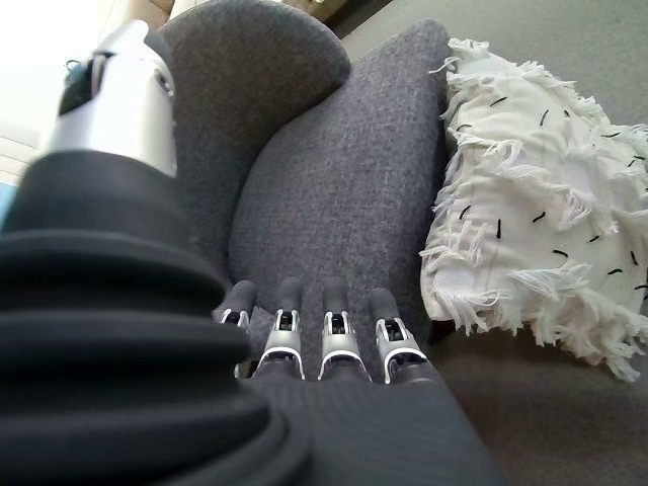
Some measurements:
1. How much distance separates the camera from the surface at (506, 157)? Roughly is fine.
roughly 0.41 m
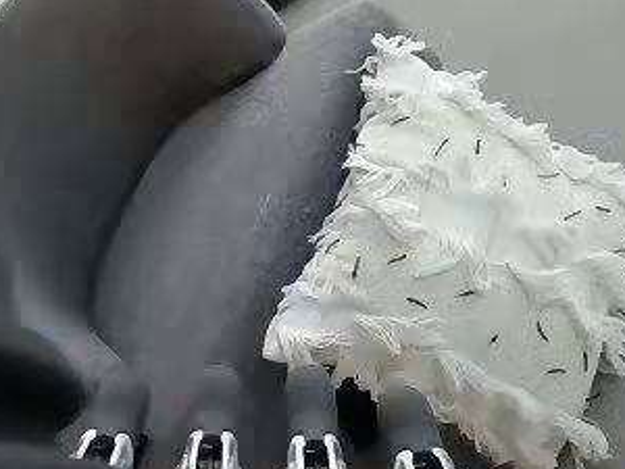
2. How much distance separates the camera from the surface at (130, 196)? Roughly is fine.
roughly 1.17 m
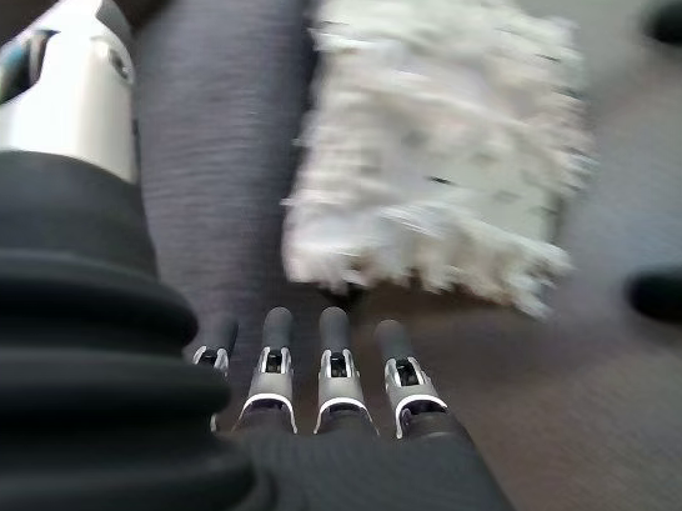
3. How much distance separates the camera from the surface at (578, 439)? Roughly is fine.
roughly 0.57 m
